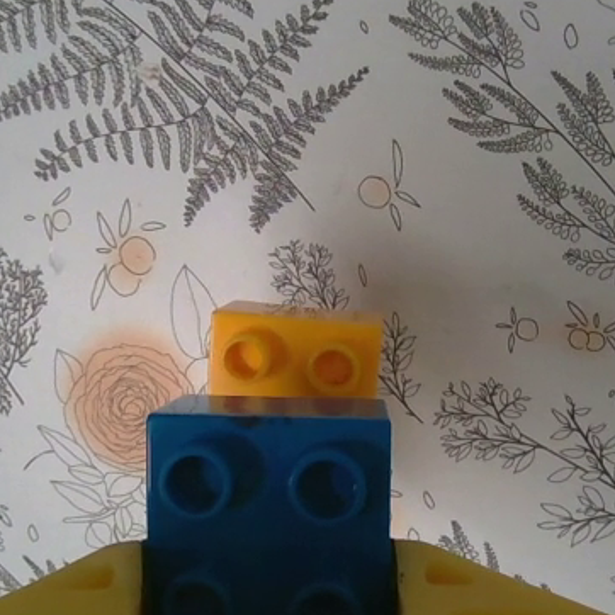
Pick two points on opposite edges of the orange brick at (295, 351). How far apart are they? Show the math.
Actual span ≈ 3.2 cm
Edges: (209, 348), (382, 356)
Span in the image = sqrt((382 - 209)^2 + (356 - 348)^2) = 173 px
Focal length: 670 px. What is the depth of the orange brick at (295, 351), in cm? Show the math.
Depth = focal length * actual span / span in the image = 670 * 3.2 / 173 = 12.4 cm
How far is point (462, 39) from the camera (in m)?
0.16
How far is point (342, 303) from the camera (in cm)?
17.7
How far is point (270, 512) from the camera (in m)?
0.08
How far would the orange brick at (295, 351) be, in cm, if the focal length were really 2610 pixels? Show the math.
Depth = focal length * actual span / span in the image = 2610 * 3.2 / 173 = 48.3 cm
